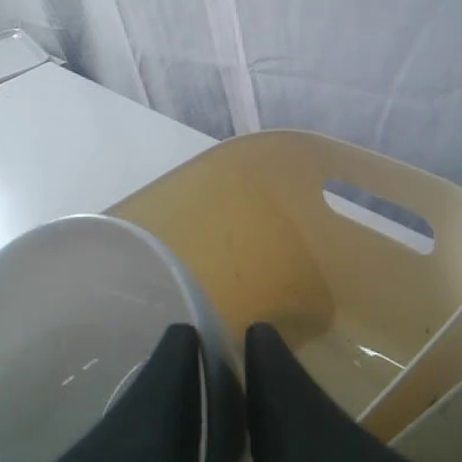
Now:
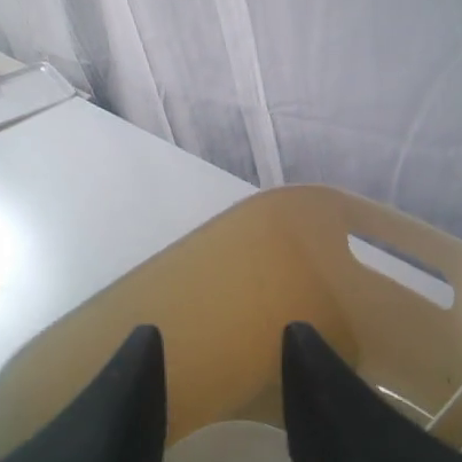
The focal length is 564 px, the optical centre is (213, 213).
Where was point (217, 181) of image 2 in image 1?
[193, 143]
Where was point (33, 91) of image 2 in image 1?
[4, 57]
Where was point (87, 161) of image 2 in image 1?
[58, 125]
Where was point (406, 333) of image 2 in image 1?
[387, 286]
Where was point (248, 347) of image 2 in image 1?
[220, 307]
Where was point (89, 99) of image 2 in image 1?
[63, 64]
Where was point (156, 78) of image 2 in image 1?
[130, 39]
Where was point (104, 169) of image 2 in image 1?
[76, 133]
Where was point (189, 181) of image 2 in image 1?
[164, 144]
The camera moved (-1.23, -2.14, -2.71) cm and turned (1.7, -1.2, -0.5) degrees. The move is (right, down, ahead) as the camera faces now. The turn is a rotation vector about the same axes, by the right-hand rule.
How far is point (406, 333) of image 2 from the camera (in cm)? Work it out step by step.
Same point in image 1: (387, 286)
Lens distortion: small
With the camera's turn undone = (387, 286) rotated by (-1.7, 1.2, 0.5) degrees = (400, 305)
Disparity in y = 305 − 333 = -28 px
Pixels from centre = 305 − 213 = 92 px
Depth = (focal length × move down − pixels from centre × move ahead) / disparity = (564 × (-2.14) − 92 × (-2.71)) / (-28) = (-1206.96 − (-249.32)) / (-28) = -957.64 / (-28) = 34.2 cm
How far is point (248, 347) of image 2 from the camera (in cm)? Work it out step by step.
Same point in image 1: (220, 307)
Lens distortion: small
With the camera's turn undone = (220, 307) rotated by (-1.7, 1.2, 0.5) degrees = (231, 324)
Disparity in y = 324 − 347 = -23 px
Pixels from centre = 324 − 213 = 111 px
Depth = (focal length × move down − pixels from centre × move ahead) / disparity = (564 × (-2.14) − 111 × (-2.71)) / (-23) = (-1206.96 − (-300.81)) / (-23) = -906.15 / (-23) = 39.4 cm
